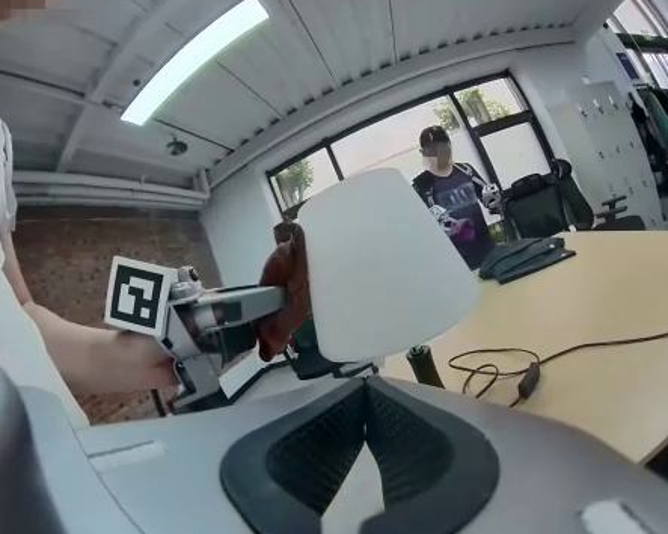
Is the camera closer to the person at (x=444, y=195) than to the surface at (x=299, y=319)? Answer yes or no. no
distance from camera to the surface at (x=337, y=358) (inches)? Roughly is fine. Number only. 8
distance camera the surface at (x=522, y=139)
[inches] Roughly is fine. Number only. 79
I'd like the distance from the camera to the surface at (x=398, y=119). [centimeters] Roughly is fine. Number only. 246
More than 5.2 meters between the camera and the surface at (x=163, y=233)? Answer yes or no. no
